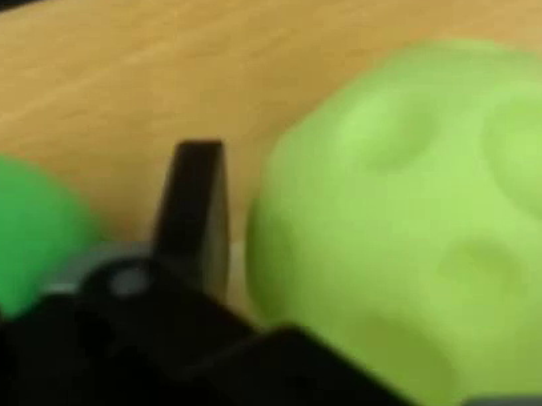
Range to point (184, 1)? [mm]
It's 181 mm away.
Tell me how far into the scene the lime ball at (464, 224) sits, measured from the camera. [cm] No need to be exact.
13 cm.
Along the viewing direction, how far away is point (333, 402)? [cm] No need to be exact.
It's about 9 cm away.
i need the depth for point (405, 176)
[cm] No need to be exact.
13 cm.
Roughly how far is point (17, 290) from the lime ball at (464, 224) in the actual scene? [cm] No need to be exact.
Close to 6 cm.
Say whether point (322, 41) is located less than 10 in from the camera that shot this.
yes
